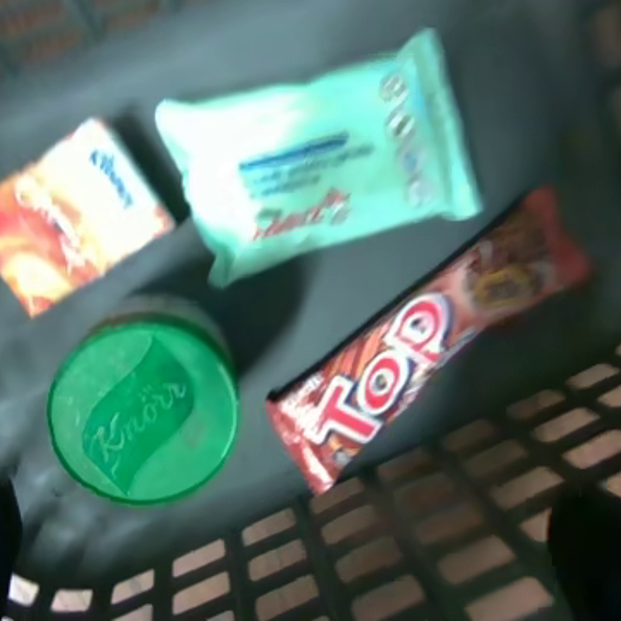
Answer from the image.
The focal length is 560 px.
<question>What's the distance to the red snack pack at x=523, y=261 from the camera position?</question>
<answer>About 273 mm.</answer>
<question>Which sits further from the lens, the green lid at x=144, y=394 or the green packet at x=323, y=161?</question>
<answer>The green packet lies farther out.</answer>
<question>Please estimate how far the red snack pack at x=523, y=261 lies from the green packet at x=323, y=161.</question>
<answer>Estimated: 111 mm.</answer>
<question>What does the green lid at x=144, y=394 measure across?</question>
<answer>Probably around 63 mm.</answer>
